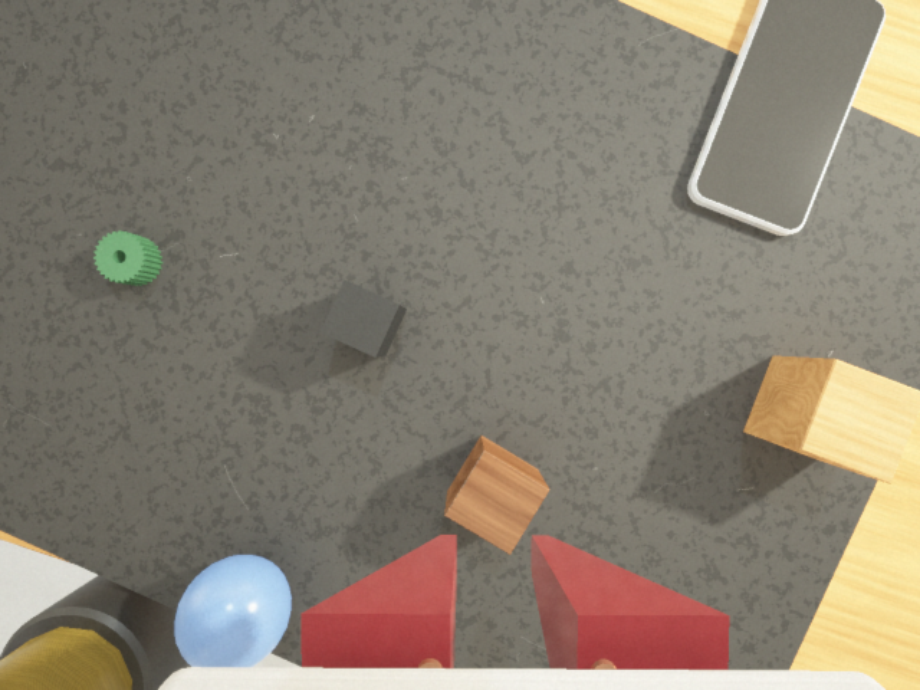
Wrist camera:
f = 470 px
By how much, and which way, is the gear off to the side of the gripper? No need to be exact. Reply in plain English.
About 0.20 m to the left, I think.

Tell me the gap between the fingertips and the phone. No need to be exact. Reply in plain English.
Distance is 0.29 m.

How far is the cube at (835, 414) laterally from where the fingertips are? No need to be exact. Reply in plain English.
0.17 m to the right, roughly.

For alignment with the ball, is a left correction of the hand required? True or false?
True.

